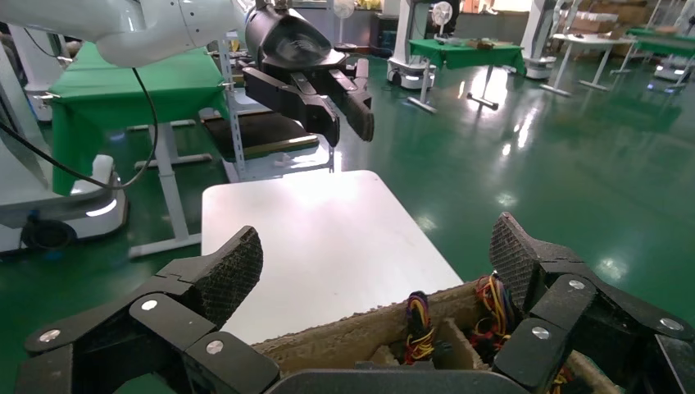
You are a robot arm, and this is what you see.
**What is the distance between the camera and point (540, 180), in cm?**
246.8

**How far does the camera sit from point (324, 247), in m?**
0.862

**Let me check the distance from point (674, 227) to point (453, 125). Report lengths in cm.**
172.4

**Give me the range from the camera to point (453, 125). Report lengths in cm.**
323.4

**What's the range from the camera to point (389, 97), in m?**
3.874

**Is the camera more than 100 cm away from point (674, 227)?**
Yes

